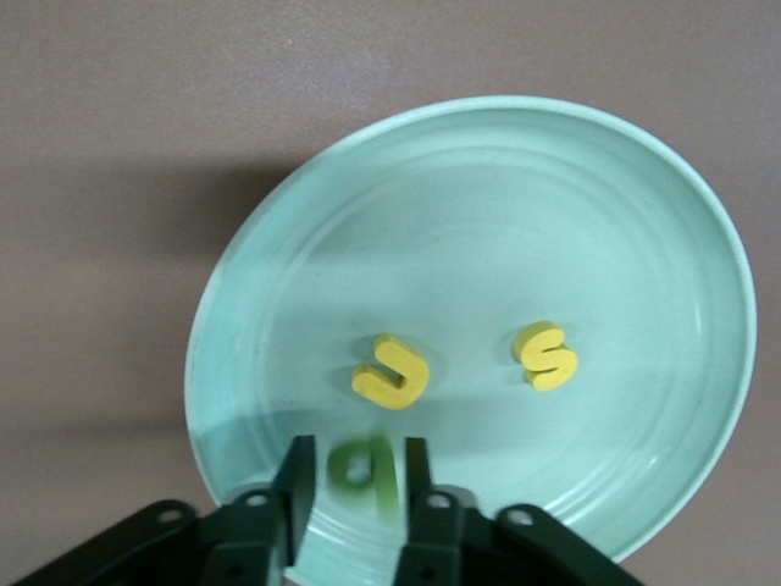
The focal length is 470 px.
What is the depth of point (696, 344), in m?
0.180
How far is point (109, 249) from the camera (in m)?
0.160
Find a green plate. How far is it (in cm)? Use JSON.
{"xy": [511, 219], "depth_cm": 16.6}
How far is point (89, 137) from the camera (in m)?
0.149
